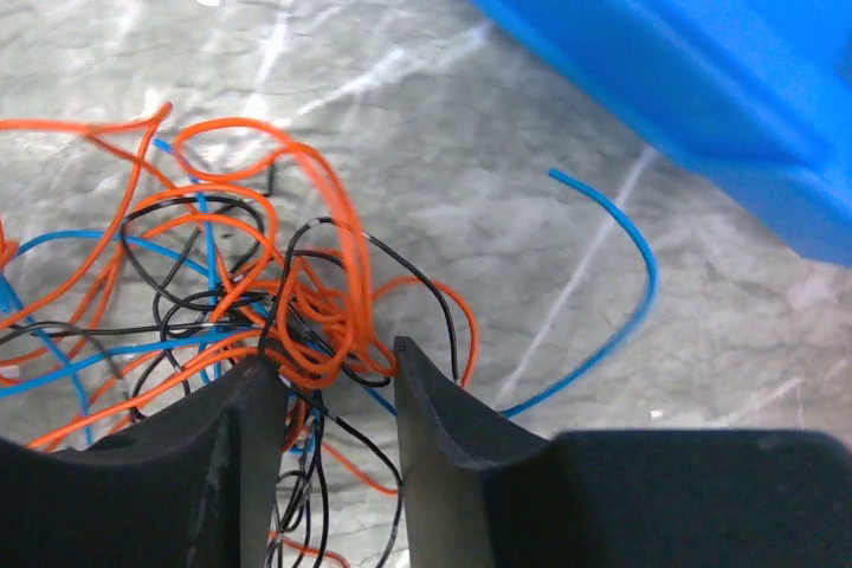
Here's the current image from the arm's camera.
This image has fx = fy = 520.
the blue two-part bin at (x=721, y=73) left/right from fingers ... 68 mm right
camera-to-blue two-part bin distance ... 88 mm
